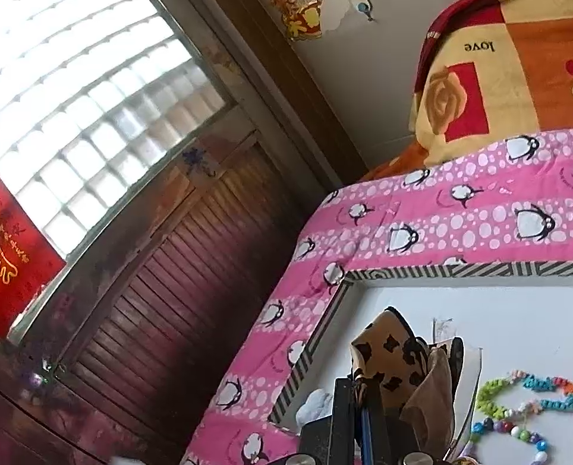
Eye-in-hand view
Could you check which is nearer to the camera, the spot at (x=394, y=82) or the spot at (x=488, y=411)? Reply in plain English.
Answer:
Should be the spot at (x=488, y=411).
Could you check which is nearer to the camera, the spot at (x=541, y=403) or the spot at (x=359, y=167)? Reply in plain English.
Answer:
Should be the spot at (x=541, y=403).
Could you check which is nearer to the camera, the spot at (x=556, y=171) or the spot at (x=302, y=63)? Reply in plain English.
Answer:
Should be the spot at (x=556, y=171).
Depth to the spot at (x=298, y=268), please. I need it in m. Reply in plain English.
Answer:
0.609 meters, roughly.
